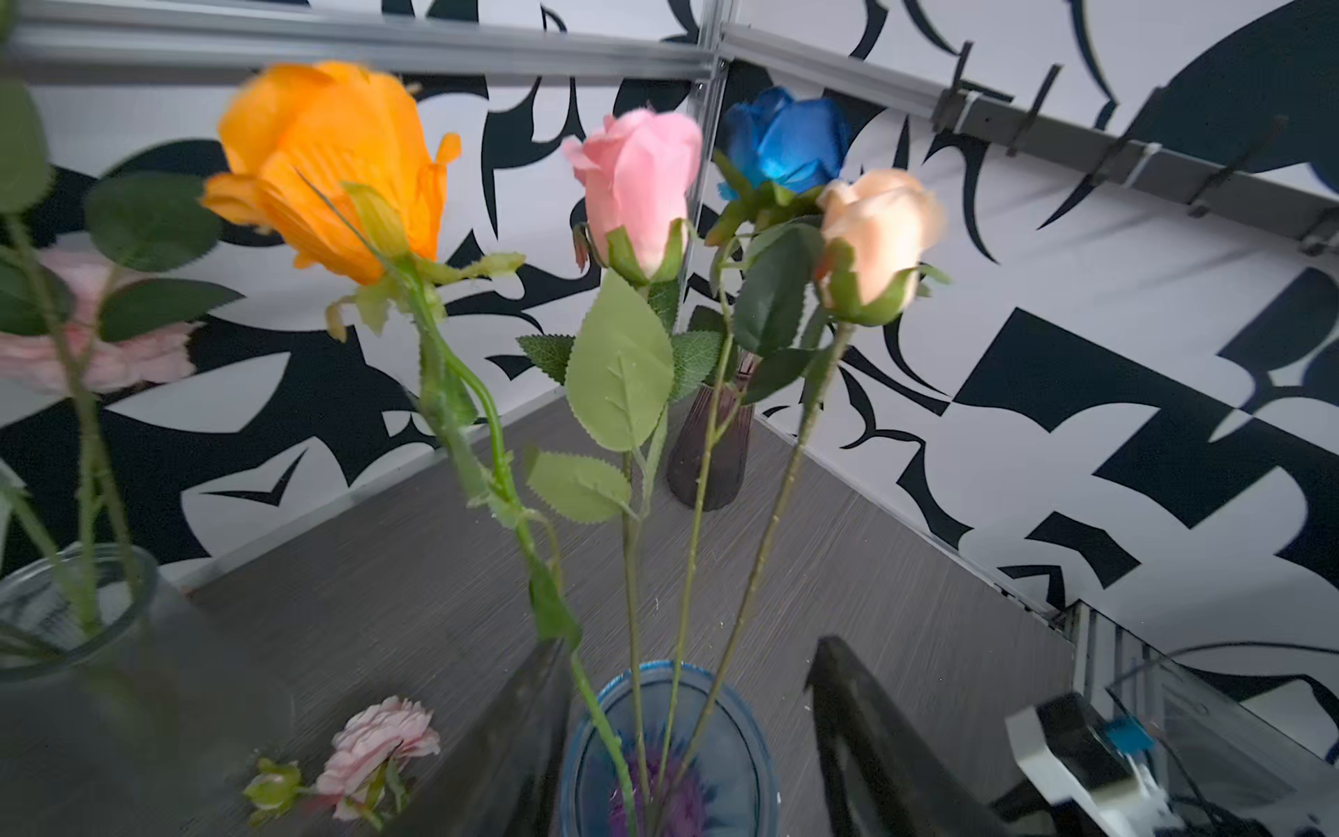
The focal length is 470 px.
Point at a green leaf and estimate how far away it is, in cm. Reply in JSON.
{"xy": [621, 364], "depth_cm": 18.6}
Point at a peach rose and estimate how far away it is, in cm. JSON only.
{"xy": [150, 358], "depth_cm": 23.8}
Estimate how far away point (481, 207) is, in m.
0.52
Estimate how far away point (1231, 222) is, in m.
0.41
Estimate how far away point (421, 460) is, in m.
0.59
